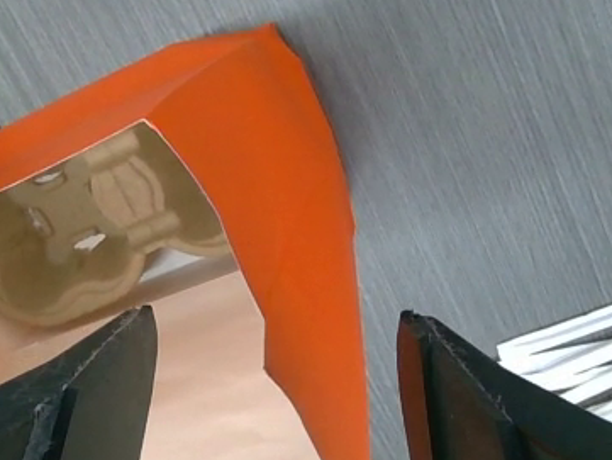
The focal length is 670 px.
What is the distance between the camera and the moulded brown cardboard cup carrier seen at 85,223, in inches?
Depth: 15 in.

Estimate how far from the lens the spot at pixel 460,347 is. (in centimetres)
Close to 12 cm.

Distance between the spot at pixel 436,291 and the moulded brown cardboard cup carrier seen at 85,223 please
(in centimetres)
I get 21 cm.

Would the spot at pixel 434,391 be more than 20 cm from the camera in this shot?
No.

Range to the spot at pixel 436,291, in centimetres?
Somewhere near 41 cm.

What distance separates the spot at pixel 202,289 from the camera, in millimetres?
Close to 363 mm.

